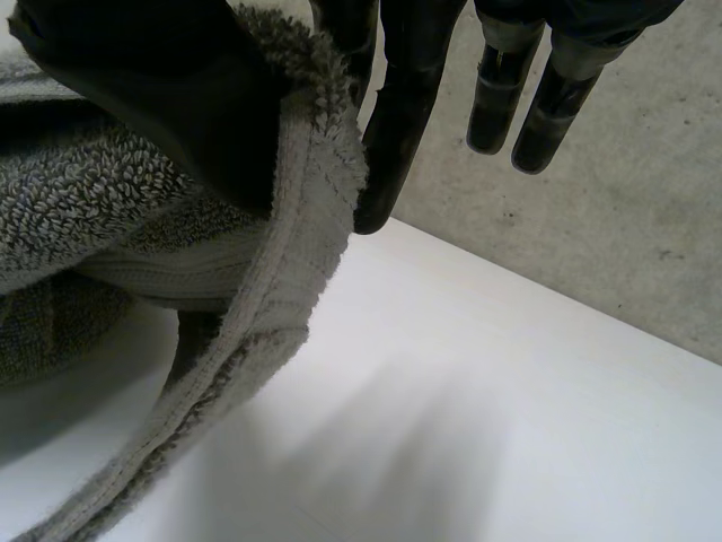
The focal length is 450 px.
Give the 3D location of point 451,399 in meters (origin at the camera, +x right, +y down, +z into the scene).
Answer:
(0.079, 0.110, 0.371)

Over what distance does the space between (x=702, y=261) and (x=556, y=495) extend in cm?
42.1

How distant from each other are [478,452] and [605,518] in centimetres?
9.4

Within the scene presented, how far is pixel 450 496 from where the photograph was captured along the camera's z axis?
0.974ft

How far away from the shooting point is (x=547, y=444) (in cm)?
35.5

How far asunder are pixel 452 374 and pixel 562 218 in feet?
1.148

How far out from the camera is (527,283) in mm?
644

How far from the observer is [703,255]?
56.0 cm

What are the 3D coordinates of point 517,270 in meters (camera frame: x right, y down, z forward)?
(0.243, 0.005, 0.673)

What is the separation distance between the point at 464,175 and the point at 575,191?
6.26 inches

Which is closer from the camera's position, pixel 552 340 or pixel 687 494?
pixel 687 494

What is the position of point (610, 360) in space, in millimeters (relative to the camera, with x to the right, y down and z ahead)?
(288, 106, 500)

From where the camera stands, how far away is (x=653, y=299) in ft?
1.958

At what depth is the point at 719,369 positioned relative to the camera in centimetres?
56.1

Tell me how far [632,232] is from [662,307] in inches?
4.35

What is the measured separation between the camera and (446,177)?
69.6cm

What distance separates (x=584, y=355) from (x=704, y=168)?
28.2 cm

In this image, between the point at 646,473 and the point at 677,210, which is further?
the point at 677,210

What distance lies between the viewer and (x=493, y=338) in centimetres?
47.5

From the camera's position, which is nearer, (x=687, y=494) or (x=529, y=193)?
(x=687, y=494)

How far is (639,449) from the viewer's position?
374 mm
